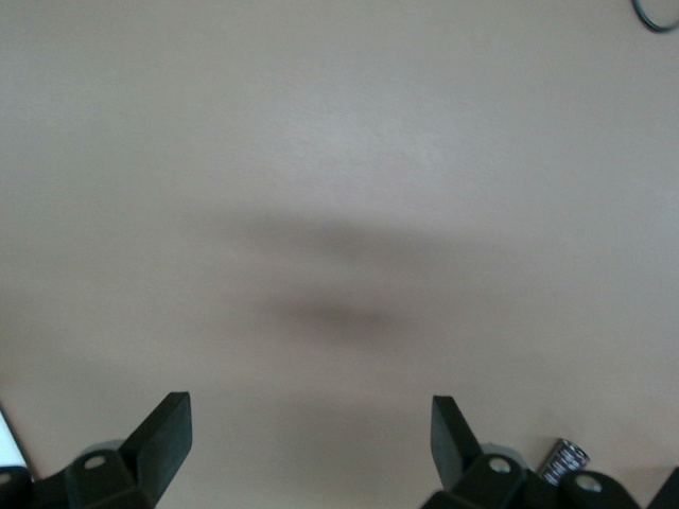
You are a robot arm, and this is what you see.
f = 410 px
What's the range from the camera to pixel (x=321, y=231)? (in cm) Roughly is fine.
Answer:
42 cm.
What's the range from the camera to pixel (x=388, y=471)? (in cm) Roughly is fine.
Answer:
46 cm.
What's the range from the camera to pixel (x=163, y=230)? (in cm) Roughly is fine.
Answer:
43 cm.
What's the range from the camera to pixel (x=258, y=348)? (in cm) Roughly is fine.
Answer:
44 cm.
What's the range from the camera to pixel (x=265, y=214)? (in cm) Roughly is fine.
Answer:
42 cm.
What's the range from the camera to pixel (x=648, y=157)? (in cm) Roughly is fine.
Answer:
39 cm.
